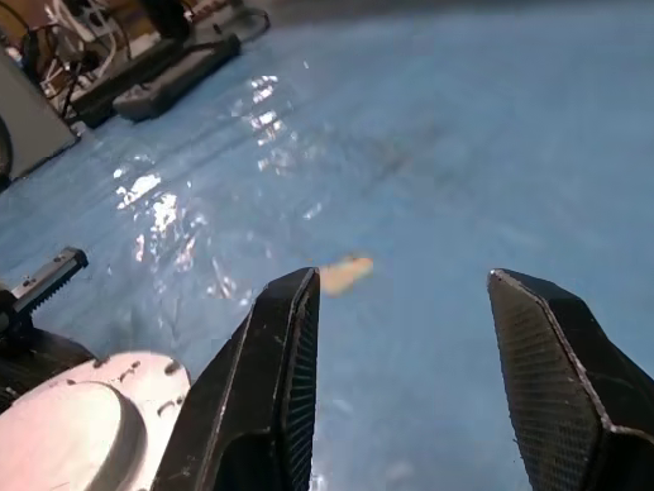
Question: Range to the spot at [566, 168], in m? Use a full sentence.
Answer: The spot at [566, 168] has a depth from the camera of 0.221 m.

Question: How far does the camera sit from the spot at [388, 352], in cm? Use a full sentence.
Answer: The camera sees the spot at [388, 352] at a depth of 18.6 cm.

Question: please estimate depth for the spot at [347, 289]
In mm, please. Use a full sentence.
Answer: The z-distance from the camera to the spot at [347, 289] is 224 mm.

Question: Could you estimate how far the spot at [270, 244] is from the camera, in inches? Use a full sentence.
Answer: The range from the camera to the spot at [270, 244] is 11.1 in.

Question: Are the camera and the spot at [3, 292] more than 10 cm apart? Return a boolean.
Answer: True

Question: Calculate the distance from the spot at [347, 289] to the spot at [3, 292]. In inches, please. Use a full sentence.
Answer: The spot at [347, 289] and the spot at [3, 292] are 6.2 in apart.

